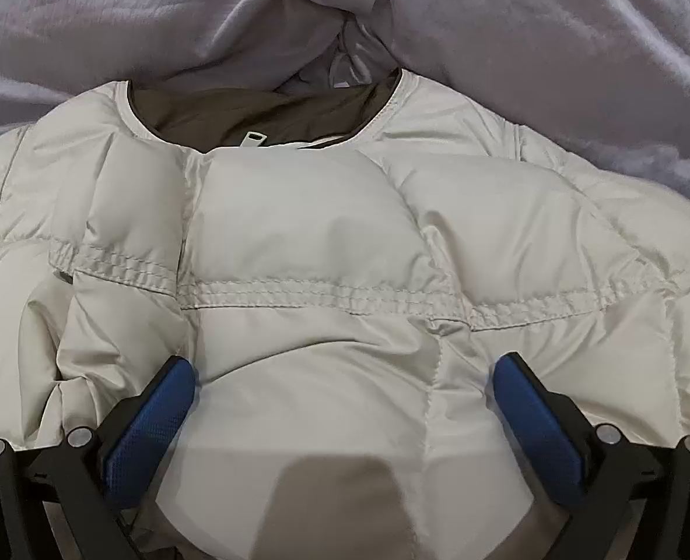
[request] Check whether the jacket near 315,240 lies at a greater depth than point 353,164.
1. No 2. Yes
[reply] 1
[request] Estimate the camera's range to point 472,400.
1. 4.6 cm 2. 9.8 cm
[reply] 2
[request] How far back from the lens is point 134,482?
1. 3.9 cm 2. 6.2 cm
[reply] 2
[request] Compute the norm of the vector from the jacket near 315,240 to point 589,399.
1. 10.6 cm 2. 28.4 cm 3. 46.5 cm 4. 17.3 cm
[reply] 1
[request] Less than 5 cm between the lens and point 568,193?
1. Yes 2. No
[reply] 2
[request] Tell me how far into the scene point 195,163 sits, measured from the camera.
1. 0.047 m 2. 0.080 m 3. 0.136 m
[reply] 3
